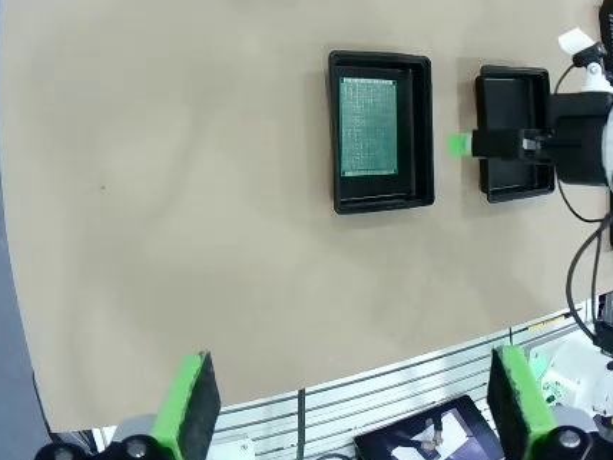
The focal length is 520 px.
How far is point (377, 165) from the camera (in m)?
0.640
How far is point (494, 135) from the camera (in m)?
0.496
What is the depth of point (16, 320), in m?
1.181
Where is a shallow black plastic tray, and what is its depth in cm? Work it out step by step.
Location: (404, 188)
Endpoints: (378, 53), (383, 209)
Size in pixels = √((383 − 378)² + (209 − 53)²) = 156 px
Actual size ≈ 18.8 cm
Distance from the camera = focal length × actual size ÷ size in pixels = 520 × 18.8 ÷ 156 = 62.7 cm
